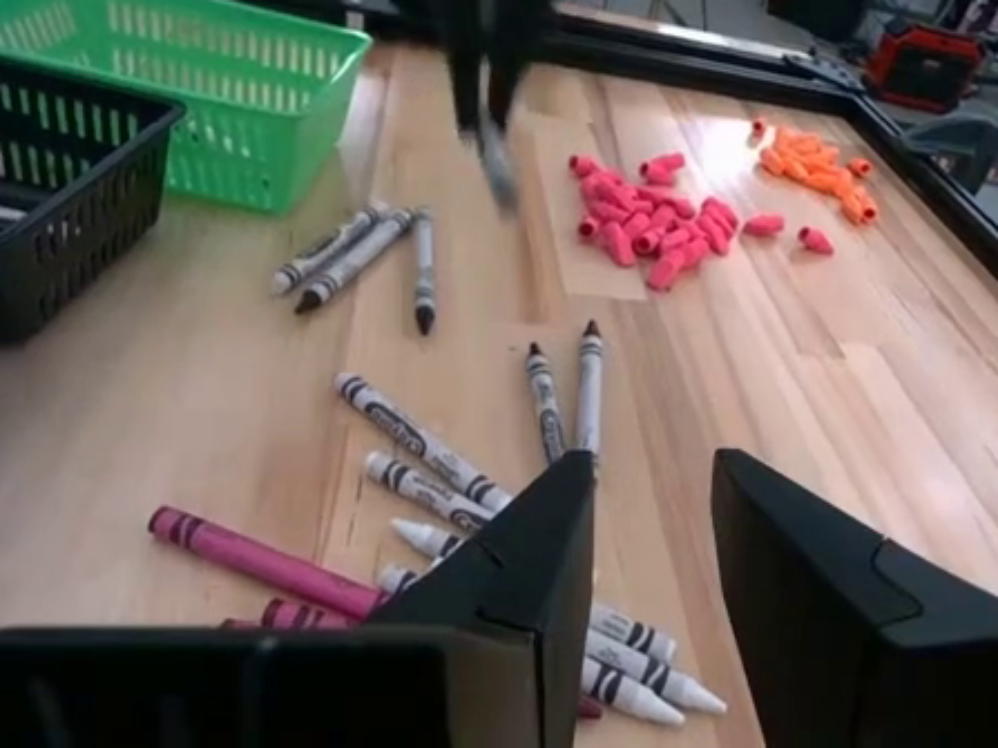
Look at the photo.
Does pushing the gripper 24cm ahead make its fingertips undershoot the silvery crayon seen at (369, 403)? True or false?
false
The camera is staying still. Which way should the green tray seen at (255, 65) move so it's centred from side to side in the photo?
right
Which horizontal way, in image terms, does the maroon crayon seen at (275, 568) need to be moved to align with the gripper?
right
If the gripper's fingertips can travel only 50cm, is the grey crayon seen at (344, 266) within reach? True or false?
true
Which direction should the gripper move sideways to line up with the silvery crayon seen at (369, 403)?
left
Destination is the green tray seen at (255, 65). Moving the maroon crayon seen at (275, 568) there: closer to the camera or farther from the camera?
farther
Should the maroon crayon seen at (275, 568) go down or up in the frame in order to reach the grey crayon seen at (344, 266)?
up
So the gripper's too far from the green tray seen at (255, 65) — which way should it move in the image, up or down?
up
